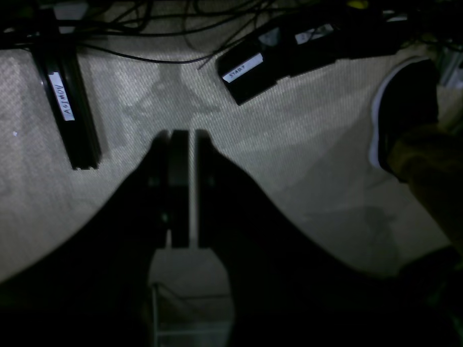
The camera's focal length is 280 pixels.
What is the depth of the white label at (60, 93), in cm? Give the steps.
Real size: about 9.3 cm
Endpoints: (52, 72), (70, 119)
Size in pixels = sqrt((70 - 52)^2 + (119 - 72)^2) = 50 px
Distance from the camera = focal length * real size / size in pixels = 280 * 9.3 / 50 = 52.1 cm
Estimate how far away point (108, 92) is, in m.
0.587
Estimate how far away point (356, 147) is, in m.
0.719
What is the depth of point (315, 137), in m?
0.692
